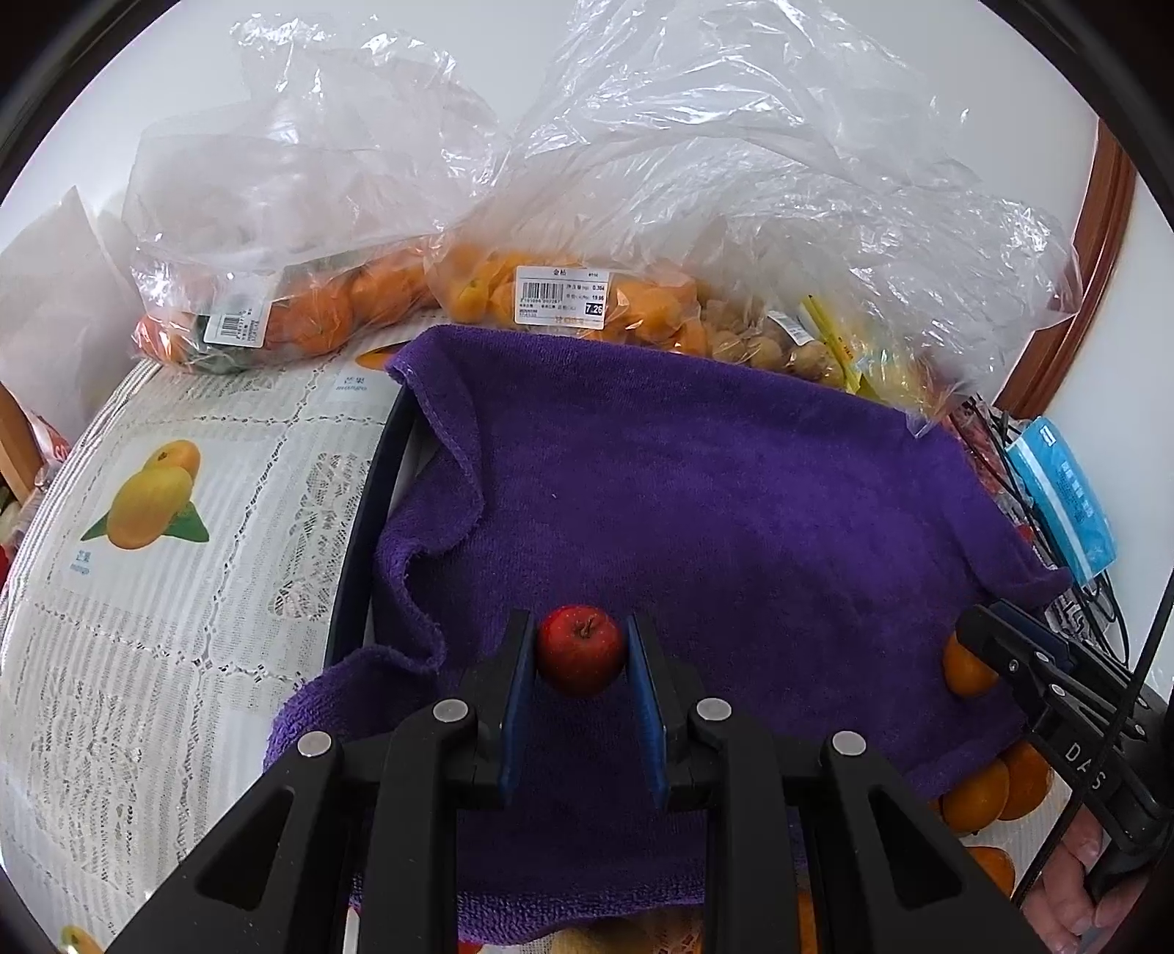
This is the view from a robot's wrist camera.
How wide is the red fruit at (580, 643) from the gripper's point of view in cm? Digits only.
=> 2.4
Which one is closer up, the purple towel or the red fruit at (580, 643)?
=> red fruit
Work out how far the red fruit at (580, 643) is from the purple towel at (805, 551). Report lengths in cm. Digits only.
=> 12.4
